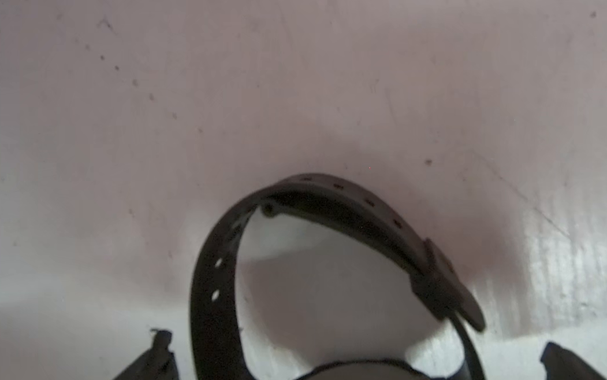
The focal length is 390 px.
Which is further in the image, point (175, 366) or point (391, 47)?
point (175, 366)

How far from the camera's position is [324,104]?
3.56 inches

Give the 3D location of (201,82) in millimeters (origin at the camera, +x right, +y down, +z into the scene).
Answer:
(-24, -24, 95)

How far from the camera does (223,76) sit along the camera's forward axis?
93mm

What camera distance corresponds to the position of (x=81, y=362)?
136 millimetres

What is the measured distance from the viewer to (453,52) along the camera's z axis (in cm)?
7.9

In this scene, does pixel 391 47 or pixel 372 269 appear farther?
pixel 372 269

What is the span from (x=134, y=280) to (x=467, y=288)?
93 mm

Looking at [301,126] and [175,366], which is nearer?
[301,126]

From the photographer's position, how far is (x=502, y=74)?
0.079m

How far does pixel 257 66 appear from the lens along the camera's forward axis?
9.0 cm

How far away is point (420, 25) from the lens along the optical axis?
3.11 inches

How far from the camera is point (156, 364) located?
0.103m

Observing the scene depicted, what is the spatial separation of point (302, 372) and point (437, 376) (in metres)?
0.039

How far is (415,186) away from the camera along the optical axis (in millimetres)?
93

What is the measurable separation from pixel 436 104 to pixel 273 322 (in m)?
0.073

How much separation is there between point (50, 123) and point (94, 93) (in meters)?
0.015

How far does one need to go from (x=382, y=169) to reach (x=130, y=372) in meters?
0.071

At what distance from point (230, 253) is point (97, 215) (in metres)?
0.040

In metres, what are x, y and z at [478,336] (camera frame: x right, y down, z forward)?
(0.049, 0.038, 0.105)

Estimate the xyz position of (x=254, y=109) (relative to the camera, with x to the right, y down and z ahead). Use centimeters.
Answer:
(-1.1, -1.9, 9.4)
